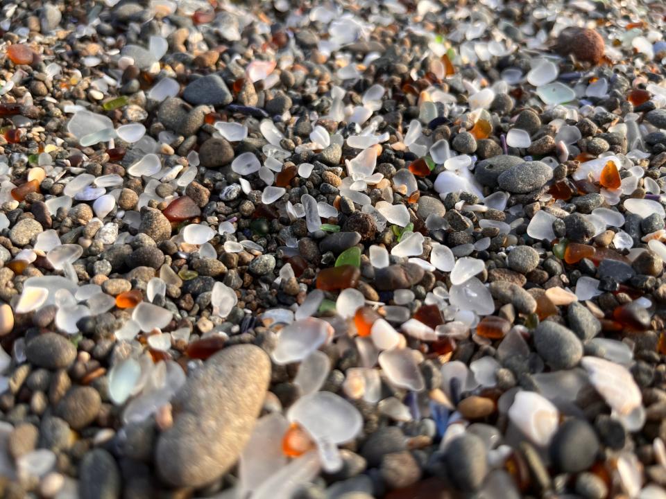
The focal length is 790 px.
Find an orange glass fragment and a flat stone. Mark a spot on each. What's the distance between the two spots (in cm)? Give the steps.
Orange glass fragment: pixel (338, 278), depth ≈ 19.6 cm
Flat stone: pixel (213, 416), depth ≈ 16.3 cm
Offset across the image ≈ 3.8 cm
Depth offset = 19.6 − 16.3 = 3.3 cm
Straight-line distance = √(offset across the image² + depth offset²) = √(3.8² + 3.3²) = 5.0 cm
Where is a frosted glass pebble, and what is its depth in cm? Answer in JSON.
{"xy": [327, 417], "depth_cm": 16.9}
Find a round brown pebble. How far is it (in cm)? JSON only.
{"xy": [581, 44], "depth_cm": 28.9}
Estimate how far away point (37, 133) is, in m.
0.237
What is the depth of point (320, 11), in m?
0.313
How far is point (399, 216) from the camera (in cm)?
21.6
